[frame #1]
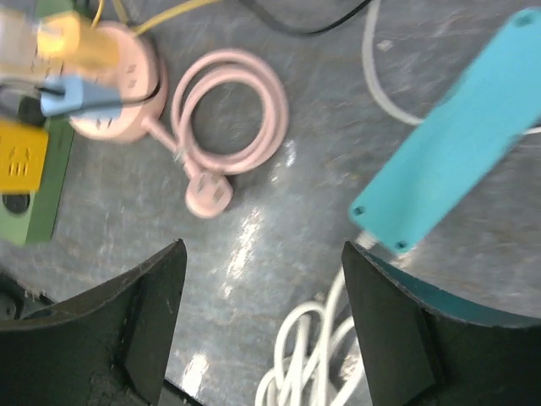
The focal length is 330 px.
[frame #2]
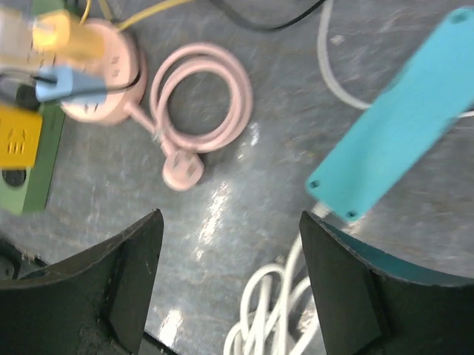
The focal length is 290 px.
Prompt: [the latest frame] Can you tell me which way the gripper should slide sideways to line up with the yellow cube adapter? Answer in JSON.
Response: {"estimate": "left"}

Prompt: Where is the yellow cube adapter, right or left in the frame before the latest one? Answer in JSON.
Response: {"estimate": "left"}

